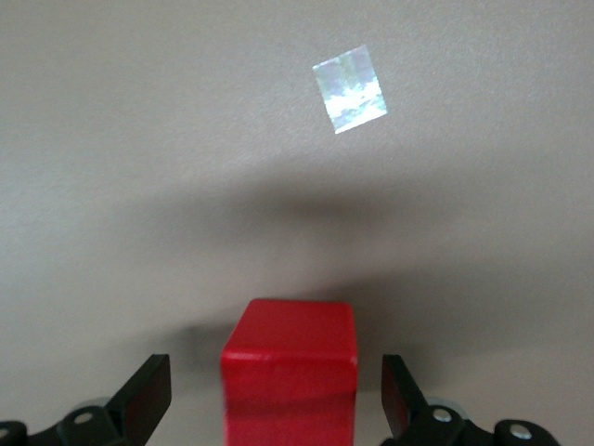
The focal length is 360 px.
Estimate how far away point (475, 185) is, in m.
0.156
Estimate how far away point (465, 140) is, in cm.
15.3
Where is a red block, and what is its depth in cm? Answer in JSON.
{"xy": [290, 352], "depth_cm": 12.9}
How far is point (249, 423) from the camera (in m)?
0.133
